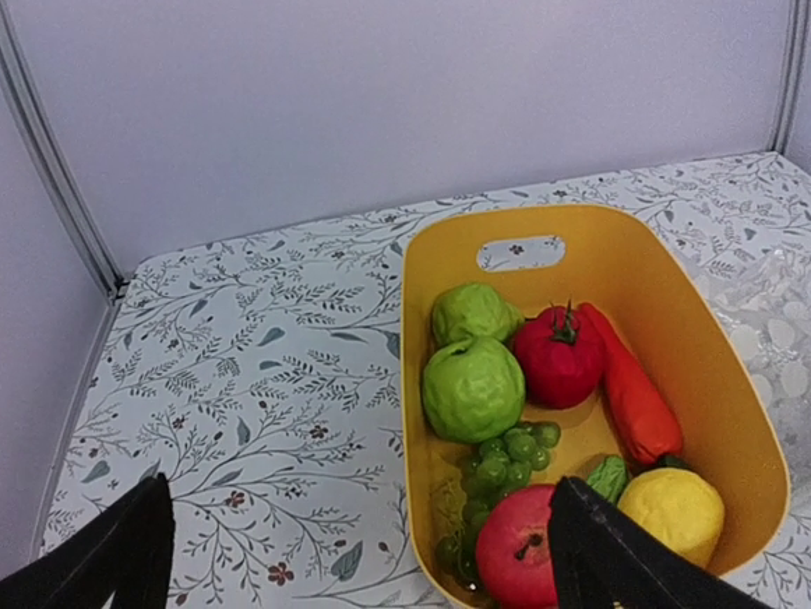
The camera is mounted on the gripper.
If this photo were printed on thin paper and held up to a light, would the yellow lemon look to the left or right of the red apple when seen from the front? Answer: right
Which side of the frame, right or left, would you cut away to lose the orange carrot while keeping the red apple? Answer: right
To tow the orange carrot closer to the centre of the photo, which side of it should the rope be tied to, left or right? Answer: left
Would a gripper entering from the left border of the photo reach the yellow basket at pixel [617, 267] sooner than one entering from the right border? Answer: no
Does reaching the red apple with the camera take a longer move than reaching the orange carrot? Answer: no
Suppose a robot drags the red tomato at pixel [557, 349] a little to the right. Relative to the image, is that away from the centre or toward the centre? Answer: away from the centre
